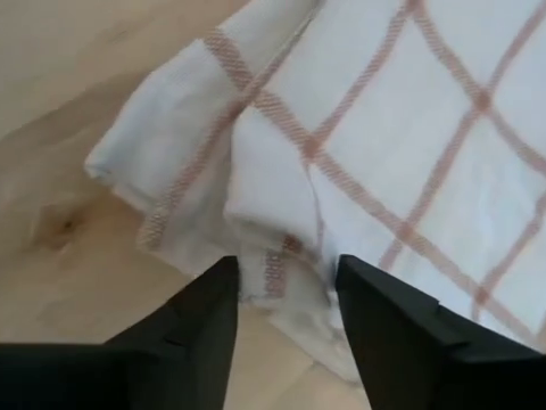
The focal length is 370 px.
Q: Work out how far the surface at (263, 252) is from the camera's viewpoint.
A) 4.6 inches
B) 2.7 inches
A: A
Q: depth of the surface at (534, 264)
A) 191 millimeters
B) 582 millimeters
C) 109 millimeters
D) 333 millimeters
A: A
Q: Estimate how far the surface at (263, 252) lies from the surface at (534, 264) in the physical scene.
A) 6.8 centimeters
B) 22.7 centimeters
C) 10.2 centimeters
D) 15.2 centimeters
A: D
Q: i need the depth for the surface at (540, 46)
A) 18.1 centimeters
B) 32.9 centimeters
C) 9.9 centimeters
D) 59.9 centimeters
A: A
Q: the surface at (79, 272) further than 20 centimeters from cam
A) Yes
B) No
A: B
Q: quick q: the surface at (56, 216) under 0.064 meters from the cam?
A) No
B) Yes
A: A
